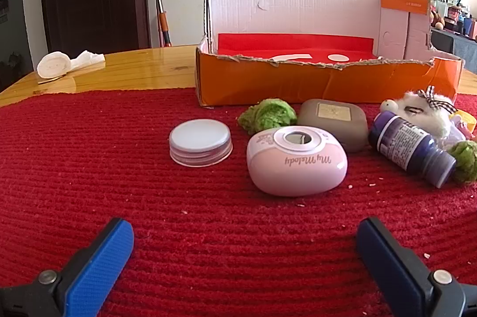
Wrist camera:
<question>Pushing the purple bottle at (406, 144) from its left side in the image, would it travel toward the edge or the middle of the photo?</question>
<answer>the edge</answer>
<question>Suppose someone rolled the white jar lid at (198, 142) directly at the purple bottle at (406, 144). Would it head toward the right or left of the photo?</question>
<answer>right</answer>
